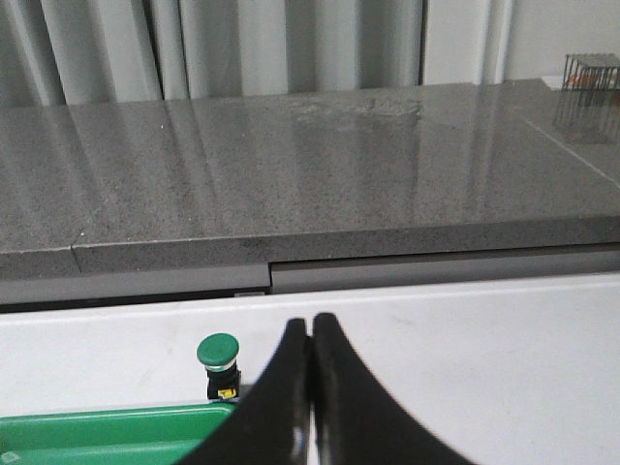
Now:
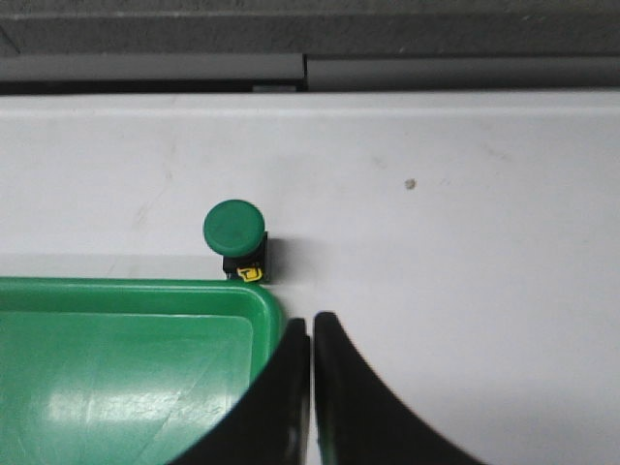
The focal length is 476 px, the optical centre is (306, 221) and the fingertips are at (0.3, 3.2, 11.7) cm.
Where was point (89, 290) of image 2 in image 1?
[104, 419]
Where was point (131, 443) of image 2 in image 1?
out of view
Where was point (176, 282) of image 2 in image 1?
[172, 407]
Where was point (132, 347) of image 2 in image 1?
out of view
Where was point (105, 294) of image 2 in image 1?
[115, 422]
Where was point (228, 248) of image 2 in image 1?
[213, 360]
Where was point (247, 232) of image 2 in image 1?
[226, 349]
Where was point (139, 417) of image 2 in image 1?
out of view
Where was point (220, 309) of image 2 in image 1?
[204, 432]
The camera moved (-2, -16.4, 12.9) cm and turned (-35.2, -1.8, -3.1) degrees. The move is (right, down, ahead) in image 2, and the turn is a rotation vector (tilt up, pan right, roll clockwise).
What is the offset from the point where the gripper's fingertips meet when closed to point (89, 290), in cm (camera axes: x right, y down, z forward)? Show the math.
Match in image 1: (104, 419)
Lens distortion: small
With the camera's turn undone = (104, 419) rotated by (35.2, 1.8, 3.1) degrees = (129, 104)
Parallax in y = 104 - 290 = -186 px
Pixels from centre = 104 - 221 = -117 px
Depth = (focal length * move down - pixels from centre * move ahead) / parallax = (476 * (-16.4) - (-117) * 12.9) / (-186) = (-7806.4 - (-1509.3)) / (-186) = -6297.1 / (-186) = 33.9 cm
Right of the camera ≈ -15.3 cm
Down from the camera ≈ 4.9 cm
From the fingertips = (right, down, depth) - fingertips = (-15.3, 4.9, 33.9) - (0.3, 3.2, 11.7) = (-15.6, 1.7, 22.2) cm
Between the fingers? no
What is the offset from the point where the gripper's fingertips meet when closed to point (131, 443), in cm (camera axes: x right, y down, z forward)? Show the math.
Match in image 1: out of view, so can't triangulate
Depth ≈ 31.4 cm
Right of the camera ≈ -11.5 cm
Down from the camera ≈ 14.5 cm
From the fingertips = (right, down, depth) - fingertips = (-11.5, 14.5, 31.4) - (0.3, 3.2, 11.7) = (-11.8, 11.3, 19.7) cm
Between the fingers? no
